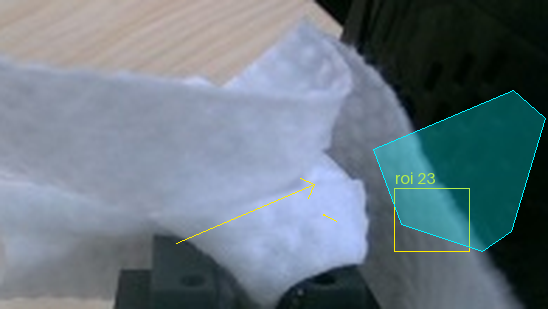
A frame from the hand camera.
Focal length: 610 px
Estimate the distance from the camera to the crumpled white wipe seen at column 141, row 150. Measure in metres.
around 0.088 m
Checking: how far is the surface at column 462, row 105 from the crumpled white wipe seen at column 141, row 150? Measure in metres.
around 0.045 m
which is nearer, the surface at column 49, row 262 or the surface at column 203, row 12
the surface at column 49, row 262
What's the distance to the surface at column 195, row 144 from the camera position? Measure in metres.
around 0.087 m
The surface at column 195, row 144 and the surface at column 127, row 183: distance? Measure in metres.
around 0.012 m
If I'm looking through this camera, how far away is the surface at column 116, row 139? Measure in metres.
around 0.087 m
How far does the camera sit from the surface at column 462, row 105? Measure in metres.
around 0.088 m
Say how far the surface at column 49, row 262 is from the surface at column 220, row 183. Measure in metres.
around 0.033 m
